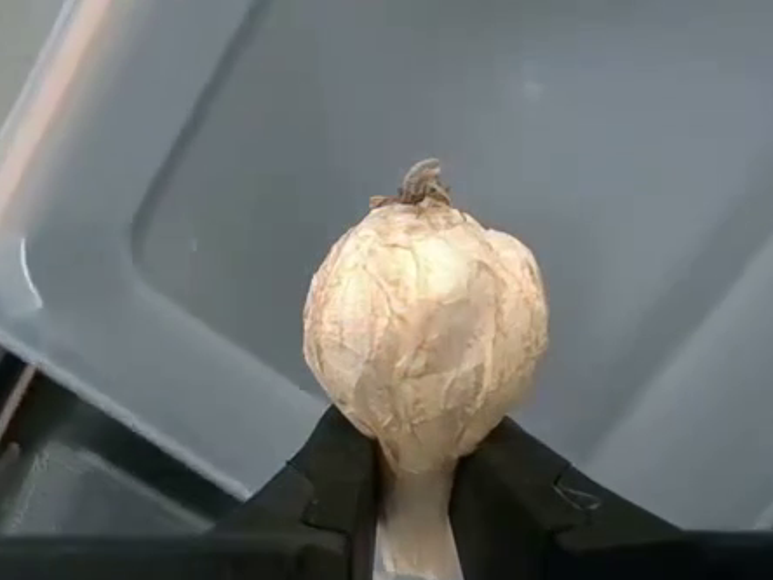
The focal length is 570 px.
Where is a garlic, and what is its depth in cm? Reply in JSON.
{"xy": [427, 310], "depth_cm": 7.9}
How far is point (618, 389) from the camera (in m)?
0.185
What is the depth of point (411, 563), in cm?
9.3
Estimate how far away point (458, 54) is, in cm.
17.1
